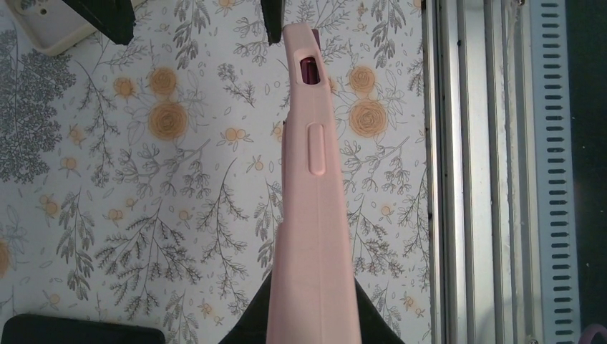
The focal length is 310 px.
Now determine: pixel [90, 13] or pixel [157, 148], which is farther from the camera?
pixel [157, 148]

How far off is pixel [368, 56] from whoever took this picture? Answer in metres. Leave out the unit.
0.321

Estimate how far from the lens pixel [150, 23] is. Answer in metres. Leave out the unit.
0.313

I need to know: is pixel [454, 307] over 0.1 m from the camera?
Yep

i need the depth for pixel [533, 101]
Answer in metres. Leave out the unit.
0.321

I want to know how far pixel [150, 23] is from pixel [533, 101]. Answer in metres. Leave out the unit.
0.405

